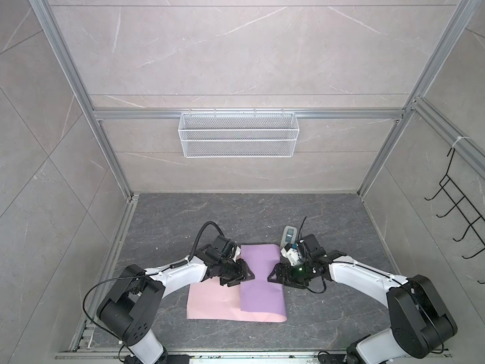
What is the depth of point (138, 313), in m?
0.454
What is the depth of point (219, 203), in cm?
119.1
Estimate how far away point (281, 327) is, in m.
0.830
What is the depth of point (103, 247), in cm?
107.2
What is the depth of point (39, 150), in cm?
71.3
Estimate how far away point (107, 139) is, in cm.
101.5
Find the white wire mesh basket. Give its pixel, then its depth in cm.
(198, 139), 95.2 cm
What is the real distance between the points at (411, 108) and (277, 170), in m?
0.549
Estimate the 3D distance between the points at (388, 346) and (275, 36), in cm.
88.6
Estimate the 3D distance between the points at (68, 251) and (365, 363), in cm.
95.3
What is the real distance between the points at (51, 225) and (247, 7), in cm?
86.9
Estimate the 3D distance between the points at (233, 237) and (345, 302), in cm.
49.6
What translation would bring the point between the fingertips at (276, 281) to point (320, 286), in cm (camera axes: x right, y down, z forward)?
10.8, -2.4, -14.2
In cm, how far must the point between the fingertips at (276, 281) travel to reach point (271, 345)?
20.4
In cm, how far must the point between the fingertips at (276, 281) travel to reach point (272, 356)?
23.6
